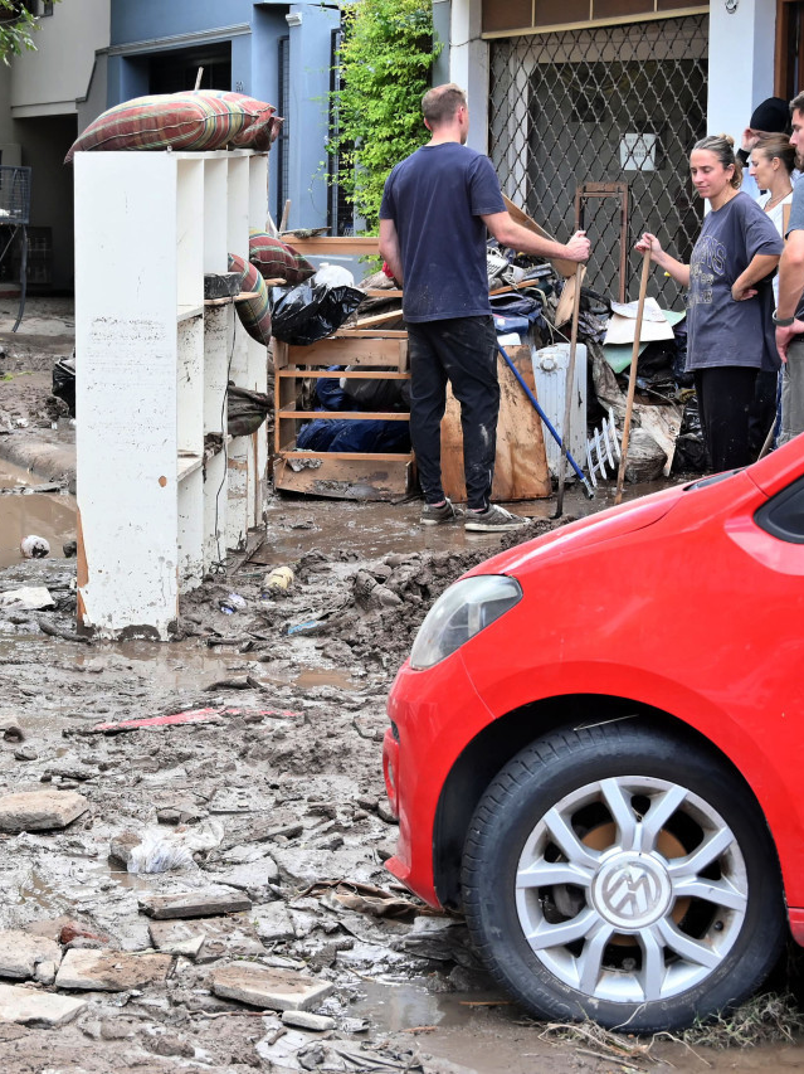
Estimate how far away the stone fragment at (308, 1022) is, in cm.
360.7
